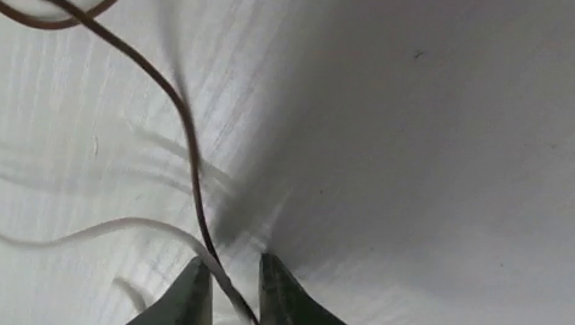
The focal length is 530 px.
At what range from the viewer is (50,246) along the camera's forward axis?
0.17m

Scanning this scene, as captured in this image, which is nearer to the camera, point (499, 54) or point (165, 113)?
point (499, 54)

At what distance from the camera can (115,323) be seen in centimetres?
20.0

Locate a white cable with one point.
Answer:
(76, 236)

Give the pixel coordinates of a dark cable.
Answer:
[149, 69]

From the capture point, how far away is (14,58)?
0.12 meters

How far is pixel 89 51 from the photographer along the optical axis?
0.12 meters

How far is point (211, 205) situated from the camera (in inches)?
5.44

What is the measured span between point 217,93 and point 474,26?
0.05m

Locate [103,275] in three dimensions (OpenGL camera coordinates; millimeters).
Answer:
(-66, -40, -177)

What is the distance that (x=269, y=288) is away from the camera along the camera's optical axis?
11.8 centimetres

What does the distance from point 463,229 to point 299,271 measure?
47mm

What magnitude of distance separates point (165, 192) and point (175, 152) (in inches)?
0.64

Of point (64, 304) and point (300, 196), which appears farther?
point (64, 304)

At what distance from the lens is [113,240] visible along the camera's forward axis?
0.528 feet

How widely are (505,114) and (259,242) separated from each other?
0.07 meters

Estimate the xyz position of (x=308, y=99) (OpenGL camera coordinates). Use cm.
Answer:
(0.4, 1.3, -10.9)

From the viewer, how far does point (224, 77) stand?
111mm
